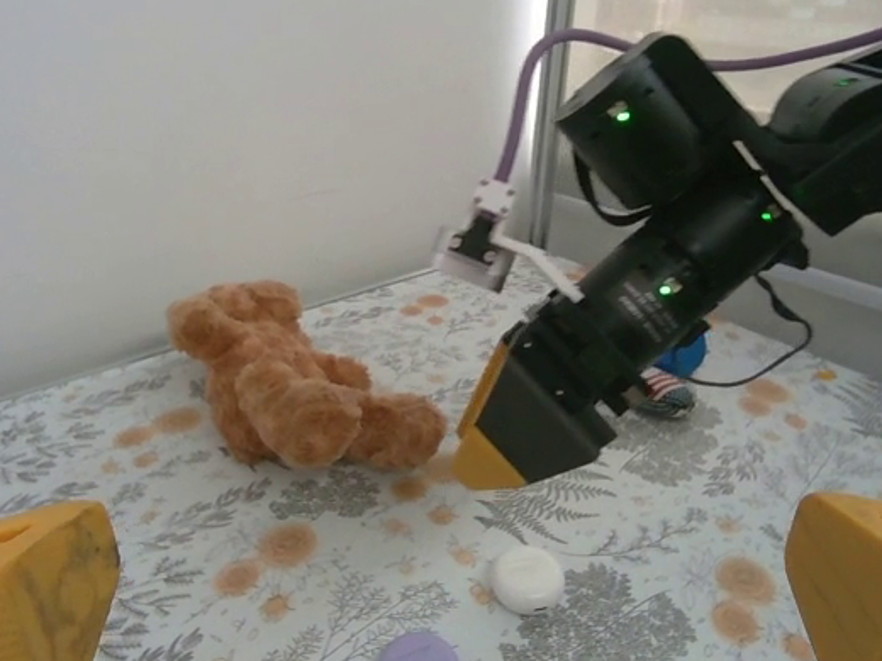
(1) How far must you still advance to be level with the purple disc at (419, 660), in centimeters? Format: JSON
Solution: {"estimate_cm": 18.3}
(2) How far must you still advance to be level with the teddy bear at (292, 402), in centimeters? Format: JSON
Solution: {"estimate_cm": 31.8}
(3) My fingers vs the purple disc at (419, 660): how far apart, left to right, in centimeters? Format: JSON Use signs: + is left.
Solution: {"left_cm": 1.4}
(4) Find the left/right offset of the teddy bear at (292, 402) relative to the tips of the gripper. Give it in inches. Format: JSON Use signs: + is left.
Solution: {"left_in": 4.2}
